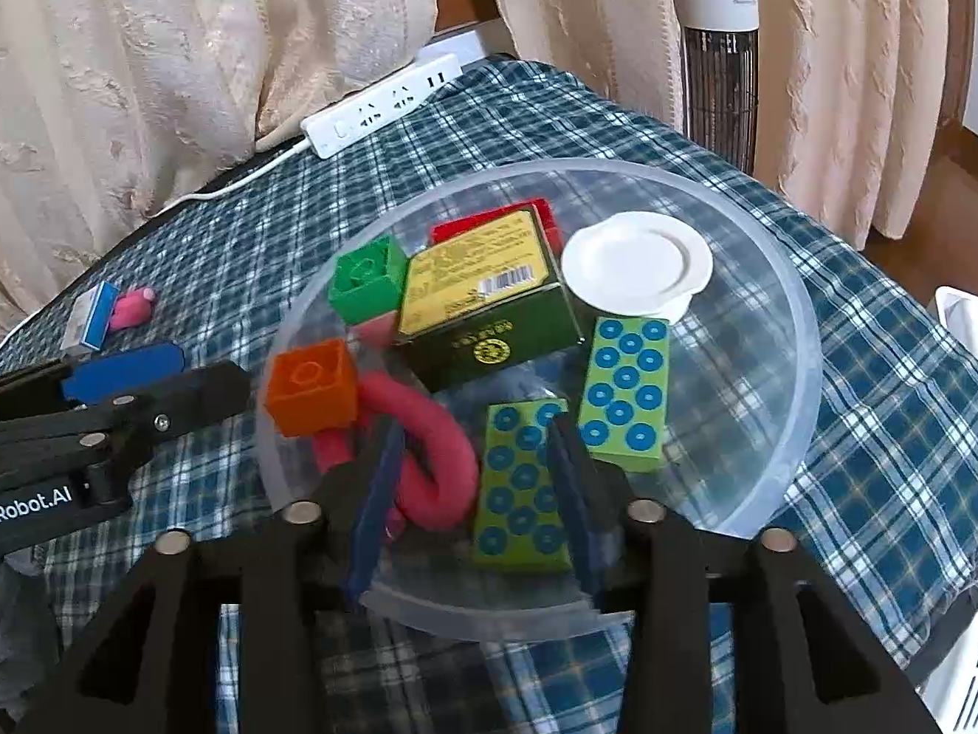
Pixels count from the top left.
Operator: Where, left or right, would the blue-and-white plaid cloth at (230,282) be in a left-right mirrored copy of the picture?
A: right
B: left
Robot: A
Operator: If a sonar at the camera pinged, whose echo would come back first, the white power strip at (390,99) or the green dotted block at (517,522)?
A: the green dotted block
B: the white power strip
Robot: A
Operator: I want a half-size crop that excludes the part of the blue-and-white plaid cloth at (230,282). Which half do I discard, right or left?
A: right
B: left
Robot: B
